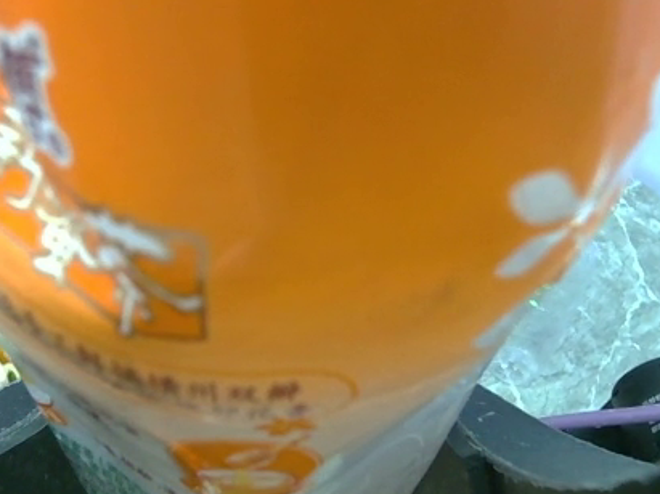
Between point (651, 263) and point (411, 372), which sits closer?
point (411, 372)

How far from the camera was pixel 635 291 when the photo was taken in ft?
2.498

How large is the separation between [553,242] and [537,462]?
3.0 centimetres

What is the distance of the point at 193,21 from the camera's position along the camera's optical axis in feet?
0.122

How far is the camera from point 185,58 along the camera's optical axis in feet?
0.125

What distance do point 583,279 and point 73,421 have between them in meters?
0.779

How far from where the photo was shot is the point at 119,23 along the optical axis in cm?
3.7

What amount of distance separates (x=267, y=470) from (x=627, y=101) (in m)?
0.045

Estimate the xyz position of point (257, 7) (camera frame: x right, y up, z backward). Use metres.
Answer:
(-0.004, 0.014, -0.037)

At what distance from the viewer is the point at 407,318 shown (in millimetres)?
51

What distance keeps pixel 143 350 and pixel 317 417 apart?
17 millimetres

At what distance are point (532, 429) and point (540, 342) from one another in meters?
0.647

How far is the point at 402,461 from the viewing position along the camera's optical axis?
74mm

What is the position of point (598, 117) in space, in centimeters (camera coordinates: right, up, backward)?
(2.0, 0.9, -4.7)

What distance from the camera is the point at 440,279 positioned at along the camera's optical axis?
5.0 cm

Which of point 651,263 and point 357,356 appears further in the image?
point 651,263

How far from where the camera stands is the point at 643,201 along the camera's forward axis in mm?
894

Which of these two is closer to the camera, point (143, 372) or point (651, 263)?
point (143, 372)

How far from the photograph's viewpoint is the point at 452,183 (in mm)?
45

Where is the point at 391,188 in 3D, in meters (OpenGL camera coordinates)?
(0.004, 0.004, -0.044)

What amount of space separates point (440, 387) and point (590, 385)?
2.152 ft
